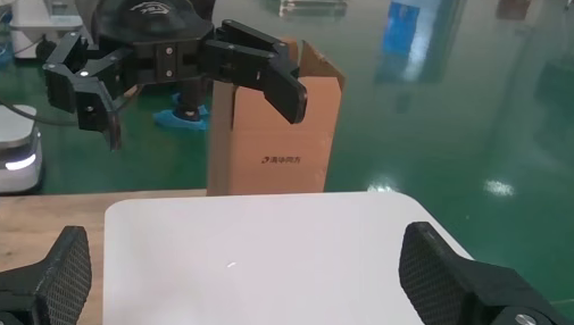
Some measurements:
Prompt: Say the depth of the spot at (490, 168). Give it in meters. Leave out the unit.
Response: 2.60

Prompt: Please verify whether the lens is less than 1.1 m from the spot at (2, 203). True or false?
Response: false

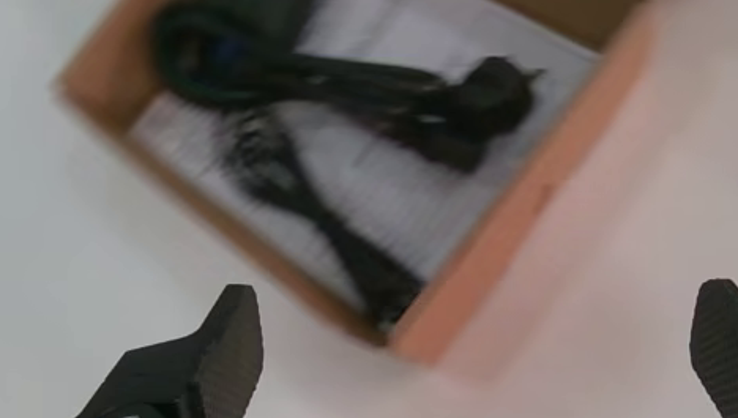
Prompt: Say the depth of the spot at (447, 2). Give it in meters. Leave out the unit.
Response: 0.35

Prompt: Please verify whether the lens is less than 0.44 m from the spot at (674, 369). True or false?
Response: true

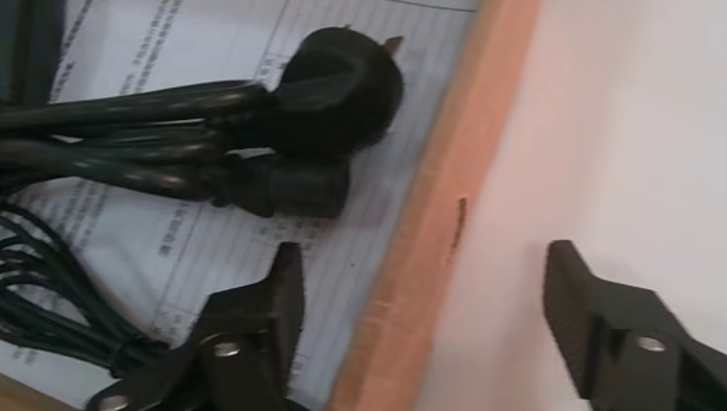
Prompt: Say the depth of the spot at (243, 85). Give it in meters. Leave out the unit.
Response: 0.17

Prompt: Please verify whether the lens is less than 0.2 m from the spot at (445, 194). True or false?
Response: true

